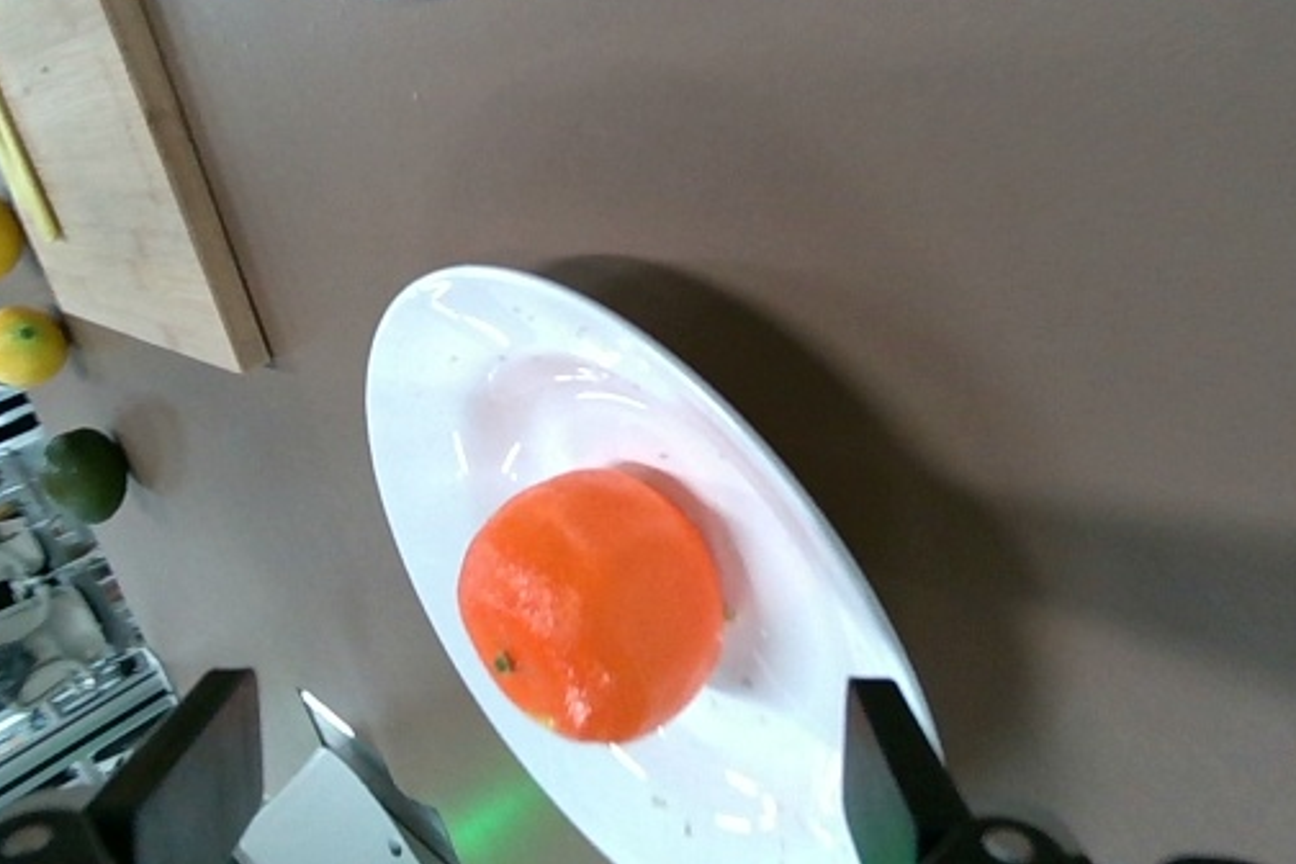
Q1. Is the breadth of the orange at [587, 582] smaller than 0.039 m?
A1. No

